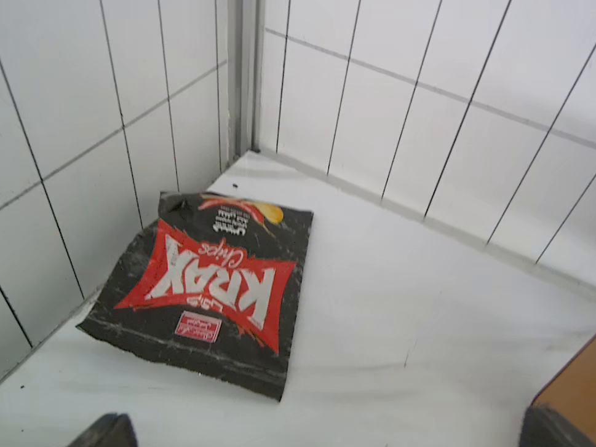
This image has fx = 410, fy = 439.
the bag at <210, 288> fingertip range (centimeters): 26
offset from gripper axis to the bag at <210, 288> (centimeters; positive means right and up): -8, -13
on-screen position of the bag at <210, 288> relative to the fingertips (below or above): above
